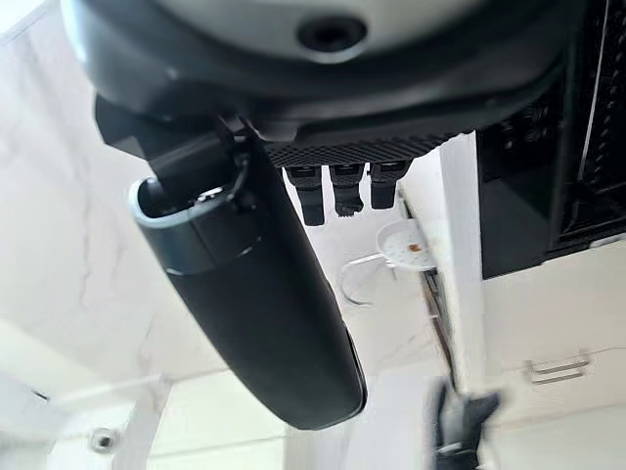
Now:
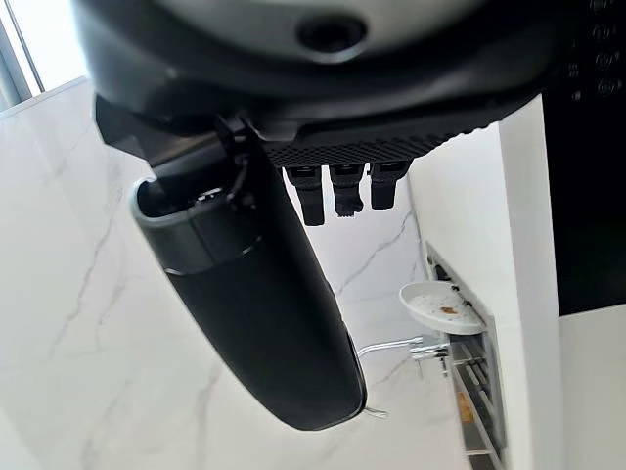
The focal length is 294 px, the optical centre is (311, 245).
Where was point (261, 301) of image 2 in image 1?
on the gripper
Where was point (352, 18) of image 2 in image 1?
on the gripper
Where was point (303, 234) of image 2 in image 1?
on the gripper
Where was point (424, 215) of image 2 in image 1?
hidden
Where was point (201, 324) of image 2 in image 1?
on the gripper
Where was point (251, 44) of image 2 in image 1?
on the gripper
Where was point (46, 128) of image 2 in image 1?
out of view
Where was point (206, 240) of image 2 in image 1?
on the gripper
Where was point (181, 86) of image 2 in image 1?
on the gripper
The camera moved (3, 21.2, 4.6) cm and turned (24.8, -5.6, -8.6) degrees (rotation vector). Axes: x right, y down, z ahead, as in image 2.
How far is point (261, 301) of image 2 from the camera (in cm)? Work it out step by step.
Match in image 1: it moves with the camera, so can't triangulate
Depth by eye ~ 7.1 cm
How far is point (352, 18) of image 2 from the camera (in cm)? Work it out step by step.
Match in image 1: it moves with the camera, so can't triangulate
Depth by eye ~ 4.1 cm
